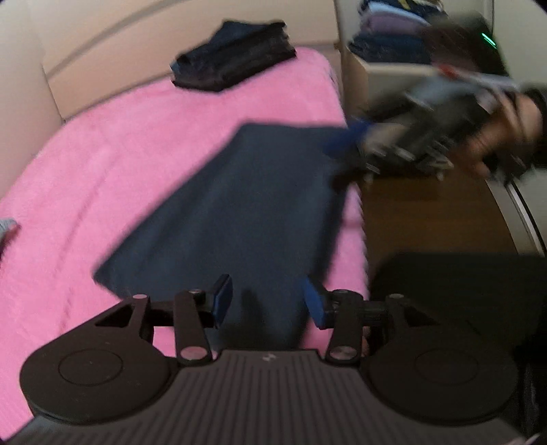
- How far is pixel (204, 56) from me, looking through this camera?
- 54.0 cm
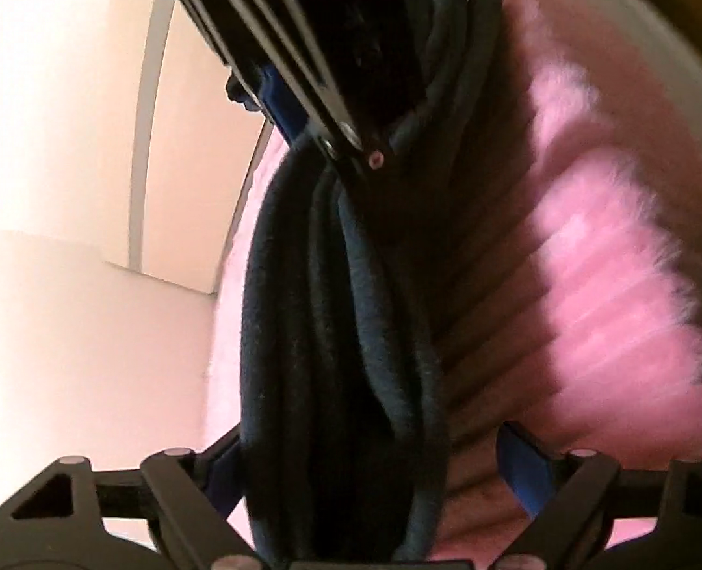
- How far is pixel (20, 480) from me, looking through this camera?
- 110.5 cm
